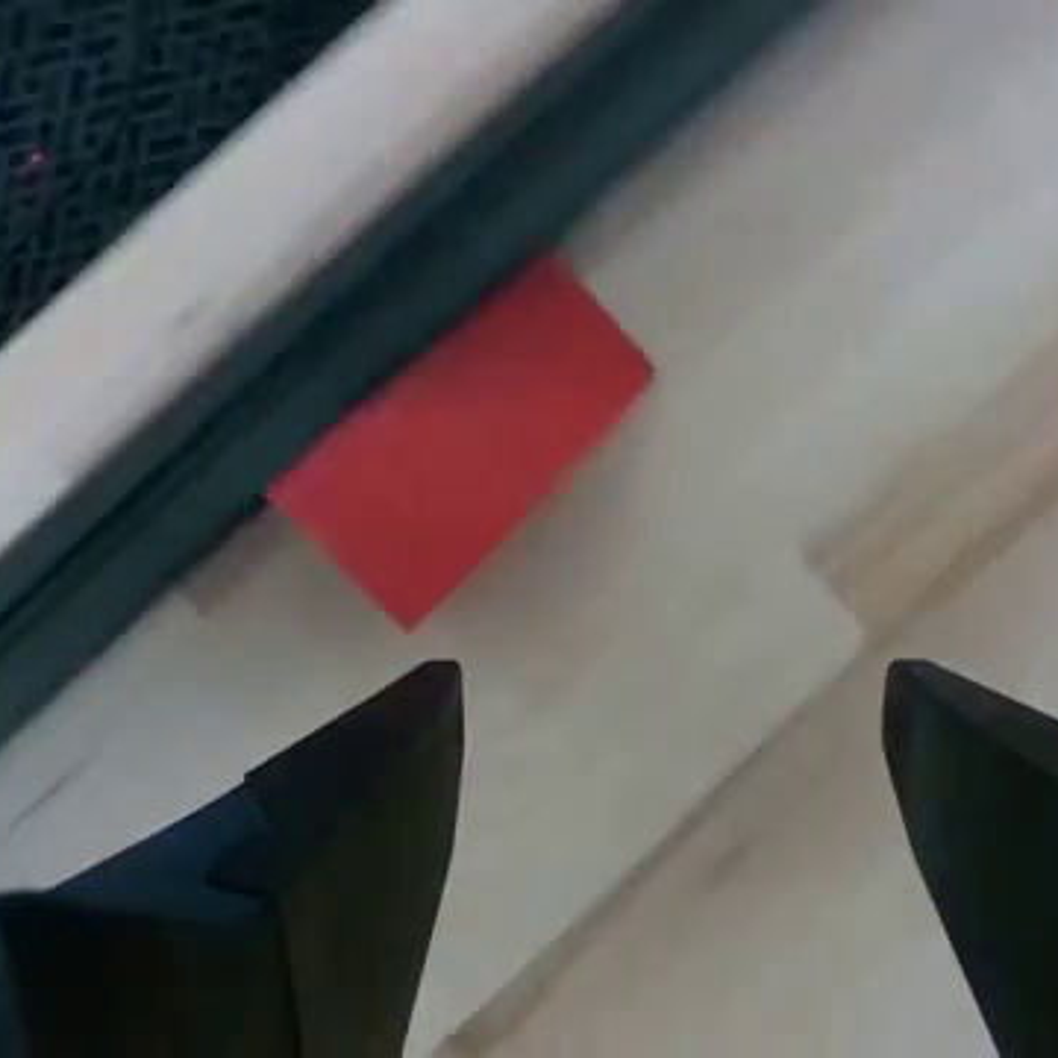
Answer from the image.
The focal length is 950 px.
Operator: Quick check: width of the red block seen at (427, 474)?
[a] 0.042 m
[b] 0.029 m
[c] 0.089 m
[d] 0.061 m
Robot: b
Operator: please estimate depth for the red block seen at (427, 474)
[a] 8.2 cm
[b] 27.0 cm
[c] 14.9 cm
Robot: c
